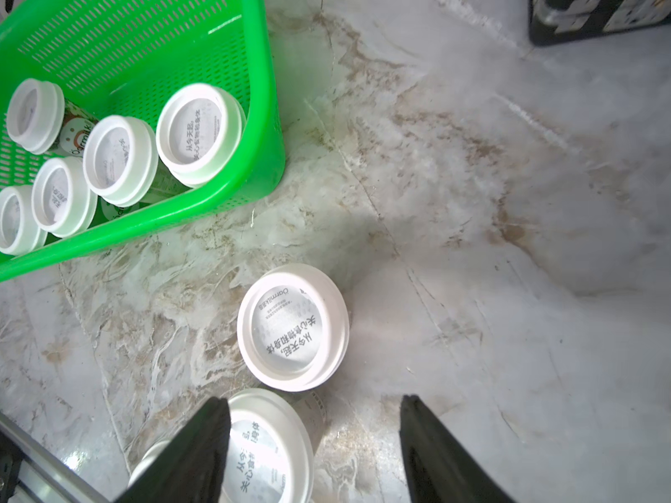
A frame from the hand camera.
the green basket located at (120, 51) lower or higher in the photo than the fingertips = higher
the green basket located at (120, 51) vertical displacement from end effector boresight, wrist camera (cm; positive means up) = 13
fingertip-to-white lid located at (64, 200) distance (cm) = 31
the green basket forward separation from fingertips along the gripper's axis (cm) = 33
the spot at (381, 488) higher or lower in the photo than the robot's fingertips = lower
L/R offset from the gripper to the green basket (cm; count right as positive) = -23
